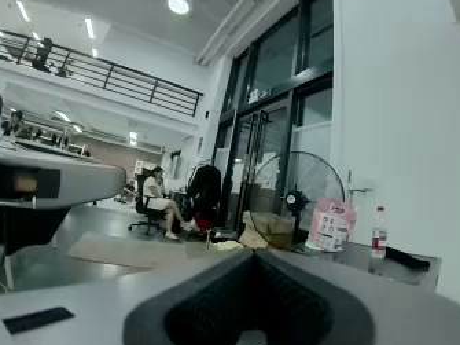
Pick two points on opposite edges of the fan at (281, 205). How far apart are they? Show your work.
True size ~ 90.4 cm
Edges: (256, 232), (323, 160)
Size in the image = sqrt((323 - 256)**2 + (232 - 160)**2) = 98 px
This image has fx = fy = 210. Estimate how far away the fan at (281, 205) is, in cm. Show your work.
Distance from the camera = focal length * true size / size in the image = 210 * 90.4 / 98 = 193.7 cm
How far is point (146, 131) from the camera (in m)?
5.558
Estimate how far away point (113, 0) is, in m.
3.718
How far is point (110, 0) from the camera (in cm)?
369.3
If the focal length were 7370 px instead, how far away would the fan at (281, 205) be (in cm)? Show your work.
Distance from the camera = focal length * true size / size in the image = 7370 * 90.4 / 98 = 6798.4 cm
